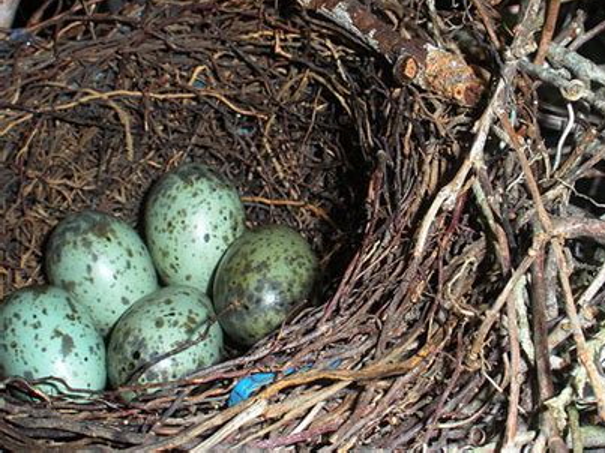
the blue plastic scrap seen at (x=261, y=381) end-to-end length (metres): 0.03
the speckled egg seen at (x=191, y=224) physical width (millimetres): 30
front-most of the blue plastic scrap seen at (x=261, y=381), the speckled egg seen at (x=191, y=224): blue plastic scrap
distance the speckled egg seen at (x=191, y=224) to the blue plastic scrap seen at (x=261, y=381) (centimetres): 11
